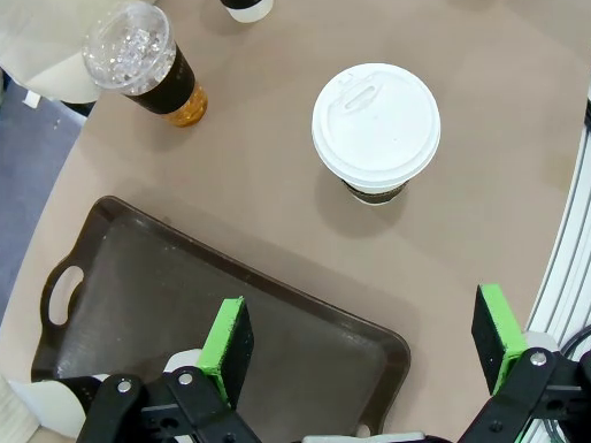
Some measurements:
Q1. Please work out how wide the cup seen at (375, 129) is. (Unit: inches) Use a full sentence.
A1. Width-wise, the cup seen at (375, 129) comes in at 3 in.

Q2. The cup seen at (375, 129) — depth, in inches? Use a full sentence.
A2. In camera coordinates, the cup seen at (375, 129) has a depth of 11 in.

